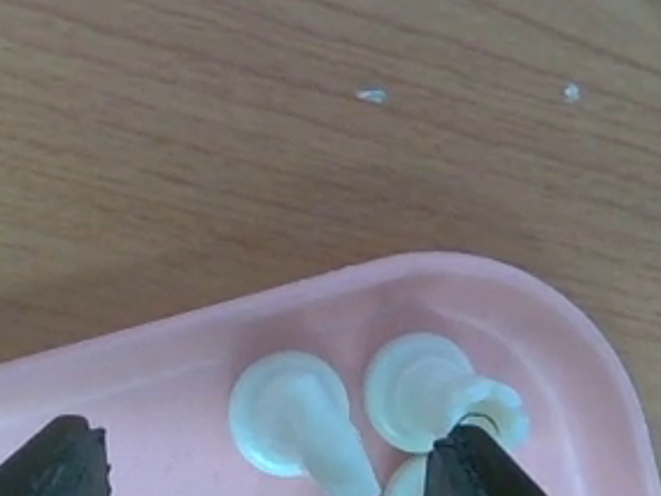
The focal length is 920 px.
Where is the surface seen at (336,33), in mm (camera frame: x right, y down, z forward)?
(1, -34, 145)

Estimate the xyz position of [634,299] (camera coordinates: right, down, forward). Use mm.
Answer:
(51, 8, 160)

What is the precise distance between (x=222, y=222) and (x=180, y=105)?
19 millimetres

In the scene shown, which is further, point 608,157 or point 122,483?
point 608,157

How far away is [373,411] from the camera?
0.140 meters

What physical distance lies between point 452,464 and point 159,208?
0.225 feet

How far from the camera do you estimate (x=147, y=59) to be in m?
0.136

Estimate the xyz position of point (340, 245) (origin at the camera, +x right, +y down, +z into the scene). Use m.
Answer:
(0.001, -0.001, 0.146)

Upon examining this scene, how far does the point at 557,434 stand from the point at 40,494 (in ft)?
0.331

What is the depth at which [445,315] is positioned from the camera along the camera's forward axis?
0.144 meters

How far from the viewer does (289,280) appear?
0.144 meters

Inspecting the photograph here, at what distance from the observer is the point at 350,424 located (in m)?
0.136

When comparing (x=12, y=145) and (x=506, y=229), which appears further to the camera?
(x=506, y=229)

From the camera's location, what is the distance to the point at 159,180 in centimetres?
13.7

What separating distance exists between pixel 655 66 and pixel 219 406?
3.72 inches

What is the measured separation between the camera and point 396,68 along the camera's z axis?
5.81 inches

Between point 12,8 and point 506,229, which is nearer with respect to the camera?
point 12,8

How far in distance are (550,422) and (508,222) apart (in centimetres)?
3.3

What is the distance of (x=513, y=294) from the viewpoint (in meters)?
0.140

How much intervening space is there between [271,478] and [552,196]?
6.5 centimetres

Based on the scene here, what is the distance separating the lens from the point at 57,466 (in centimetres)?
7.6
